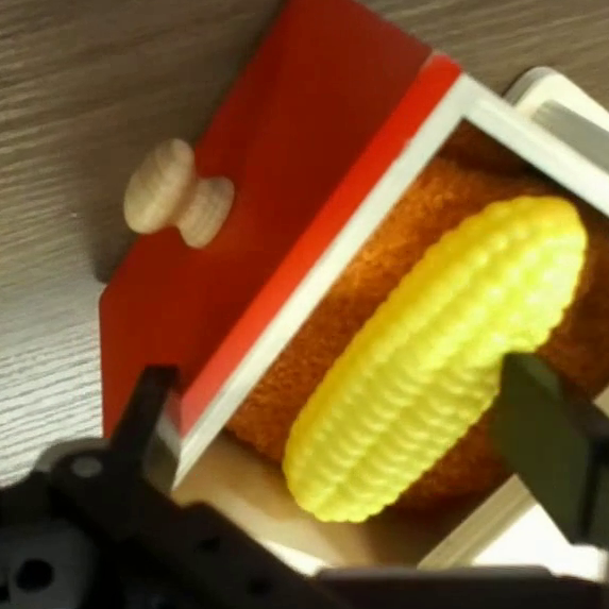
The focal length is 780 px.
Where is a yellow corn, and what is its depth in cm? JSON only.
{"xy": [479, 301], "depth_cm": 16.1}
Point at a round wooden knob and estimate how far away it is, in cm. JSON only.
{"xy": [182, 200], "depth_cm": 19.1}
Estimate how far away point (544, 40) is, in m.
0.234
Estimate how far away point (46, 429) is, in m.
0.283
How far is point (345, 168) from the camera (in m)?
0.144
